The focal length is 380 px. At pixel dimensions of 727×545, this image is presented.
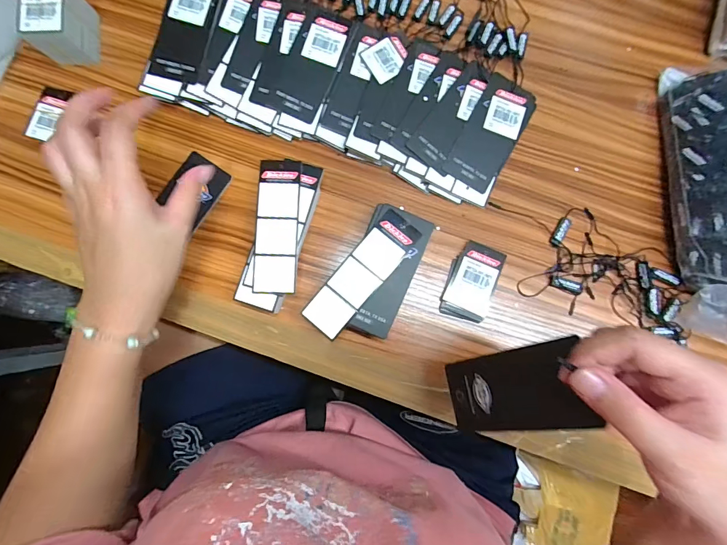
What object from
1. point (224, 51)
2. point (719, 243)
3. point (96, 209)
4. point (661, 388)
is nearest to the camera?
point (661, 388)

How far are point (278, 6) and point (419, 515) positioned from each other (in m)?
0.449

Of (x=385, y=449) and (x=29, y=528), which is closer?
(x=29, y=528)

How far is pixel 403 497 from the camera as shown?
0.928 feet

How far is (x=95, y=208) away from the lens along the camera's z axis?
0.780 feet

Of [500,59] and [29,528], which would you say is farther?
[500,59]

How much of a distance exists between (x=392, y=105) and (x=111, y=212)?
0.826 feet

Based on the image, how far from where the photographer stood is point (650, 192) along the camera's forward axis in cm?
36.8

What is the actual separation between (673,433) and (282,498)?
0.214 meters

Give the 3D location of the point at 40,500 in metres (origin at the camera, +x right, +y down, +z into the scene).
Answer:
(-0.215, 0.152, 0.253)

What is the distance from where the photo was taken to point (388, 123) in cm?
35.6

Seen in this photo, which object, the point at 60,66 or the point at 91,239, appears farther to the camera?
the point at 60,66

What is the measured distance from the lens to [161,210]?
26.1cm

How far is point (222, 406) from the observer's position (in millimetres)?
449

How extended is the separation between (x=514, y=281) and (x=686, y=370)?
0.185 metres

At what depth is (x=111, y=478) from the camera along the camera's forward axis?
0.281 metres

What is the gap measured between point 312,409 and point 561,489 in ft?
1.983

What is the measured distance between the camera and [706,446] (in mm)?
172

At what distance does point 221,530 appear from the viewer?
0.207 metres

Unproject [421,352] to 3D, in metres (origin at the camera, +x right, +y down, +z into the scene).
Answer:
(0.052, 0.072, 0.345)

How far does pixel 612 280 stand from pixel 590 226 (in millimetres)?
55

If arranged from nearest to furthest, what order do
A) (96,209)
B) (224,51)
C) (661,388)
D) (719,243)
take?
(661,388) < (96,209) < (719,243) < (224,51)

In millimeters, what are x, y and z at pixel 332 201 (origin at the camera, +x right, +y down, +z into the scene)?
(-30, -68, 365)
